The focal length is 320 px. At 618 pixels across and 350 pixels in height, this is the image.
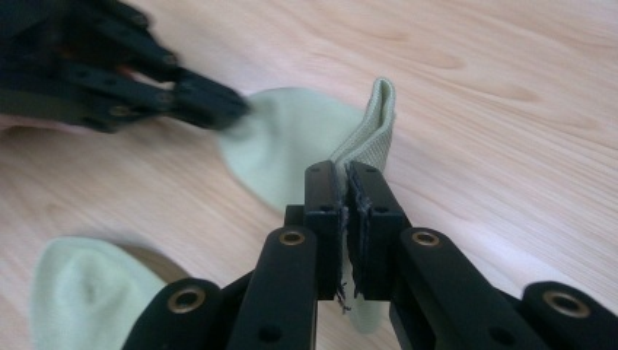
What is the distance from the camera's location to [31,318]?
16.4 centimetres

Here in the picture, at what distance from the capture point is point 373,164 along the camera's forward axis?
13.5cm

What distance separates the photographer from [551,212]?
0.176 meters

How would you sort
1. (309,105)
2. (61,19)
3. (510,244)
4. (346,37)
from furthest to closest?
(346,37) → (309,105) → (510,244) → (61,19)

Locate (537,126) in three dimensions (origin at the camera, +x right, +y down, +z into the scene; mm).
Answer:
(142, -30, 195)

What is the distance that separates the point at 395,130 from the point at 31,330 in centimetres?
22.7

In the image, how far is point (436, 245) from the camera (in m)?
0.070

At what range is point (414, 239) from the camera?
73mm

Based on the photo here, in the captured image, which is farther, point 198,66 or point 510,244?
point 198,66

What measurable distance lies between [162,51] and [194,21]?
0.283ft

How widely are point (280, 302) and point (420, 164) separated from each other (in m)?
0.155

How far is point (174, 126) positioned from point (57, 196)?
0.081 meters

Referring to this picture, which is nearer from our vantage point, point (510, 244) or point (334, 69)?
point (510, 244)

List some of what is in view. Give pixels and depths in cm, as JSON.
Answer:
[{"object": "sock", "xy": [284, 153], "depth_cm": 19.1}]

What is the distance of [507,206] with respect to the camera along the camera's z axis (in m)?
0.178

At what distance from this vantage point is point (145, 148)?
0.658 feet

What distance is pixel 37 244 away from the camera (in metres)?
0.181

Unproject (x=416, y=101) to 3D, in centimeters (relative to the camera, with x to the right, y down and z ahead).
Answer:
(6.9, -4.7, 20.4)
